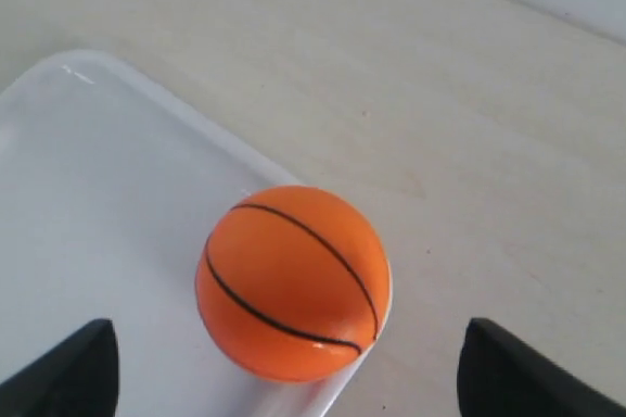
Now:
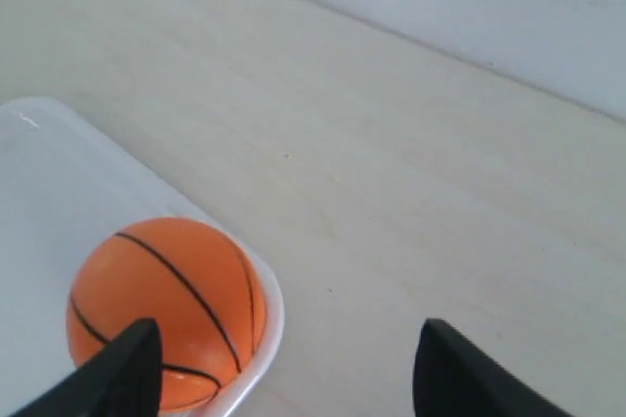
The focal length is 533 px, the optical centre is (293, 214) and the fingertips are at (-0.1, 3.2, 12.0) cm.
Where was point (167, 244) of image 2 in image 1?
[310, 216]
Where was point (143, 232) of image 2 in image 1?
[279, 203]
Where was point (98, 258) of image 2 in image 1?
[235, 228]
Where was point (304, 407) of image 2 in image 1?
[416, 368]
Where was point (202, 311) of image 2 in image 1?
[353, 282]
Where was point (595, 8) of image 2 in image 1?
out of view
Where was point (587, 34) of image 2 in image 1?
out of view
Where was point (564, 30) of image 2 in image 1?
out of view
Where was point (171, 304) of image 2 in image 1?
[325, 276]
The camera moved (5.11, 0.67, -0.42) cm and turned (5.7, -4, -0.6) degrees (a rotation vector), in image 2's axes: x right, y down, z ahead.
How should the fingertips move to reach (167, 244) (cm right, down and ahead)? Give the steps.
Match in image 1: (310, 216)
Lens distortion: small
With the camera's turn undone = (310, 216) rotated by (-5.7, 4, 0.6) degrees = (347, 270)
Parallax in x = 347 - 167 = 180 px
Pixels from centre = 347 - 293 = 54 px
Depth = (focal length · move right - pixels from centre · move ahead) / parallax = (533 · 5.11 - 54 · (-0.42)) / 180 = (2723.63 - (-22.68)) / 180 = 2746.31 / 180 = 15.3 cm
Right of the camera = (x - centre x) · depth / focal length = (167 - 293) · 15.3 / 533 = -3.6 cm
Down from the camera = (y - centre y) · depth / focal length = (244 - 214) · 15.3 / 533 = 0.9 cm
Offset = (right, down, depth) - fingertips = (-3.6, 0.9, 15.3) - (-0.1, 3.2, 12.0) = (-3.5, -2.3, 3.3) cm
If I closed now, would that point be between the fingertips? no
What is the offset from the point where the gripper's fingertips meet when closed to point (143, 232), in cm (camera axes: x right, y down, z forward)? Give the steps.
Match in image 1: (279, 203)
Lens distortion: small
With the camera's turn undone = (279, 203) rotated by (-5.7, 4, 0.6) degrees = (316, 256)
Parallax in x = 316 - 143 = 173 px
Pixels from centre = 316 - 293 = 23 px
Depth = (focal length · move right - pixels from centre · move ahead) / parallax = (533 · 5.11 - 23 · (-0.42)) / 173 = (2723.63 - (-9.66)) / 173 = 2733.29 / 173 = 15.8 cm
Right of the camera = (x - centre x) · depth / focal length = (143 - 293) · 15.8 / 533 = -4.4 cm
Down from the camera = (y - centre y) · depth / focal length = (232 - 214) · 15.8 / 533 = 0.5 cm
Offset = (right, down, depth) - fingertips = (-4.4, 0.5, 15.8) - (-0.1, 3.2, 12.0) = (-4.3, -2.7, 3.8) cm
If I closed now, would that point be between the fingertips? no
